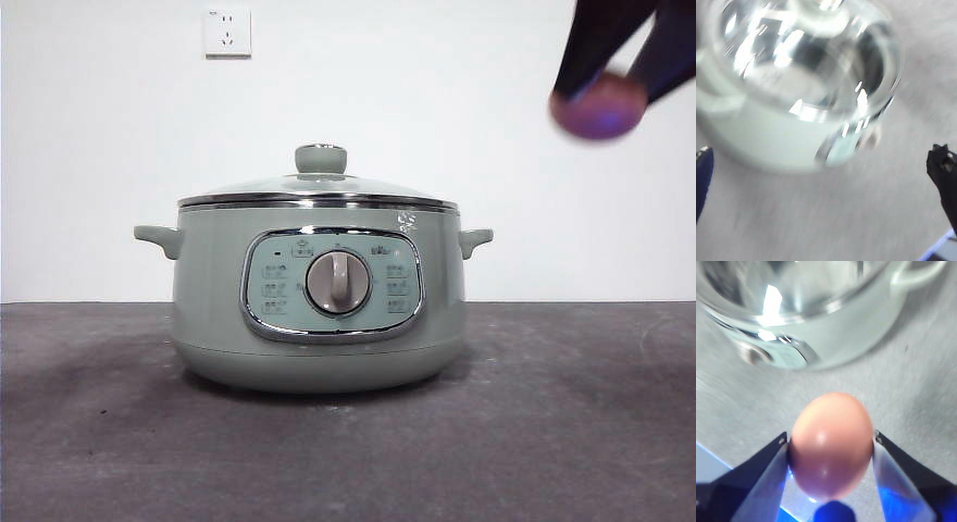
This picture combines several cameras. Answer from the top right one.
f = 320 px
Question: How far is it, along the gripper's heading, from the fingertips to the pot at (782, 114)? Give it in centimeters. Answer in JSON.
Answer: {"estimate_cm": 15.8}

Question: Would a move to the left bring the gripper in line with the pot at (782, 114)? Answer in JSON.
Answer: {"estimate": true}

